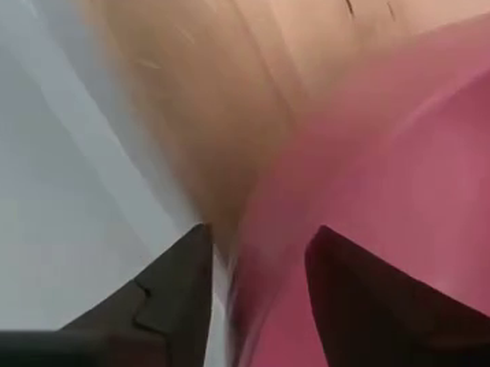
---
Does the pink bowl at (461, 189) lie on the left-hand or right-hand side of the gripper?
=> right
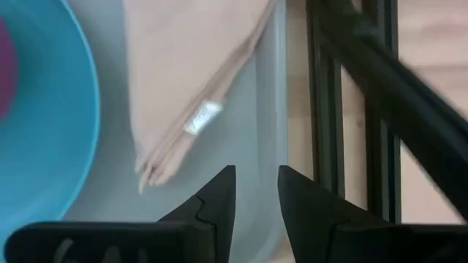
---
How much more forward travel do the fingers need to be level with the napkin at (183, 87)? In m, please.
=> ~0.098 meters
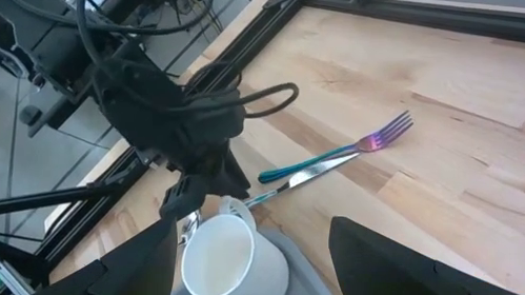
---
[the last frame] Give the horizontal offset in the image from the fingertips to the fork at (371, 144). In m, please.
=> 0.167 meters right
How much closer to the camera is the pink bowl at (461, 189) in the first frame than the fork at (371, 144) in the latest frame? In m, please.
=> 0.261 meters
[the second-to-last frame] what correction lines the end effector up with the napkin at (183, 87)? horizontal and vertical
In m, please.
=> 0.053 meters left / 0.023 meters up
